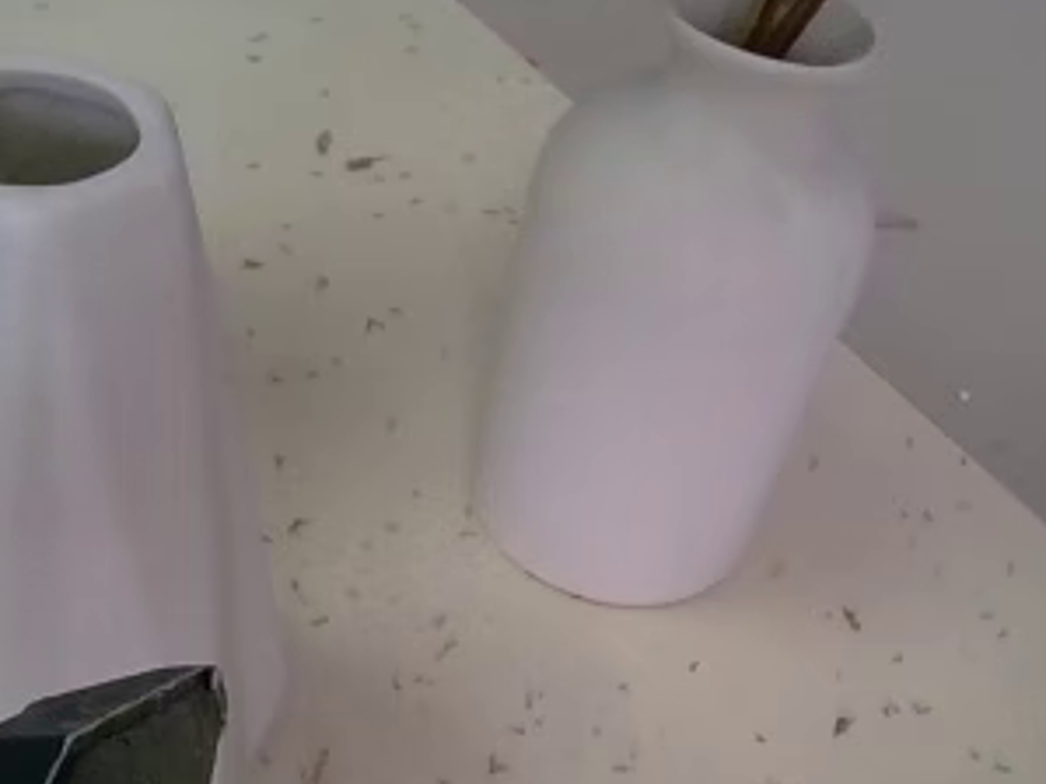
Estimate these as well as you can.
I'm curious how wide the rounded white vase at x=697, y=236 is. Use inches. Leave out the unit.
2.8
